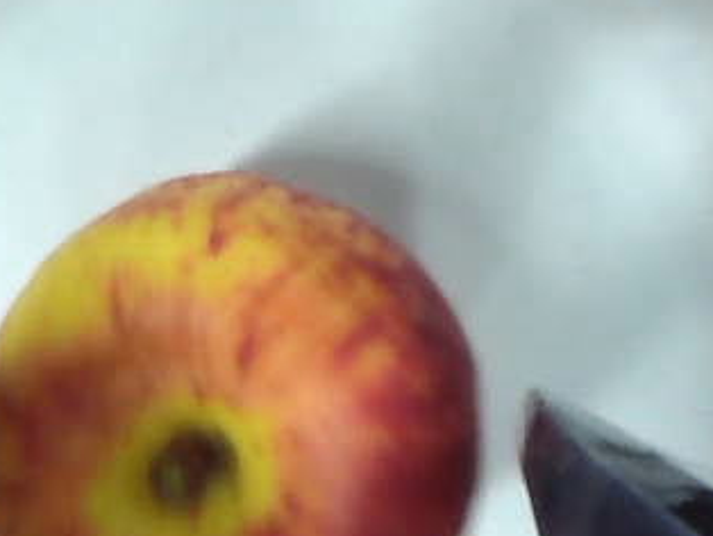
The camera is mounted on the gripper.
Please report the distance between the lens and the apple located at 225,439.
118 mm
Who is nearer to the camera, the spot at 287,325 or the plate located at 409,19?
The spot at 287,325
Where along the depth axis is the spot at 5,141, counting from the camera?
175 mm
Can you tell me whether the spot at 126,89 or the spot at 101,328 is closer to the camera?
The spot at 101,328
How far is the spot at 557,350 from me, looking through this camera?
181 mm
How far from the camera would you say the spot at 371,76 is?
179 mm
Is the spot at 591,239 more than 300 mm from where the picture was taken? (Y/N)
N
